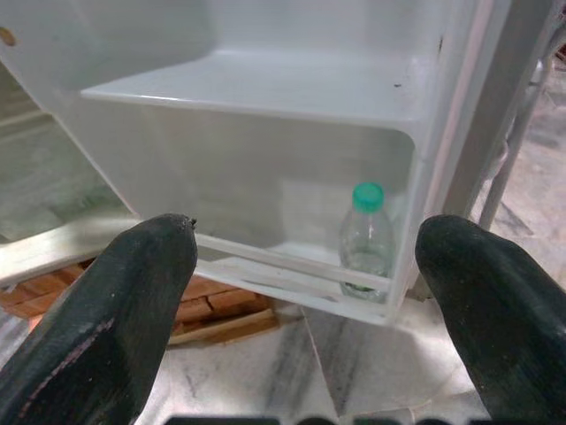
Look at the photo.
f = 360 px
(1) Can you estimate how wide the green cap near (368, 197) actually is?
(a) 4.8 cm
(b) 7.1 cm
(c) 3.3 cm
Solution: (c) 3.3 cm
